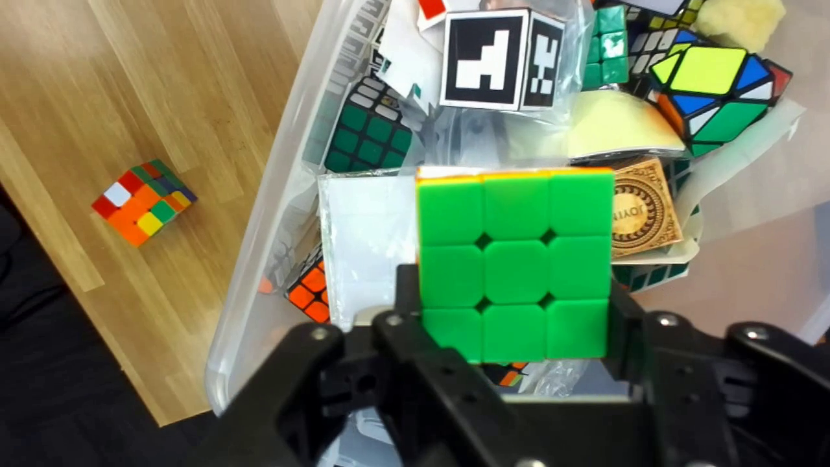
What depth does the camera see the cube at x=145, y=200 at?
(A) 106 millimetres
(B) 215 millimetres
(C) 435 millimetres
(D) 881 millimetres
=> (C)
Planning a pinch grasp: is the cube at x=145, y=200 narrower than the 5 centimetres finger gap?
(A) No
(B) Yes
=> (A)
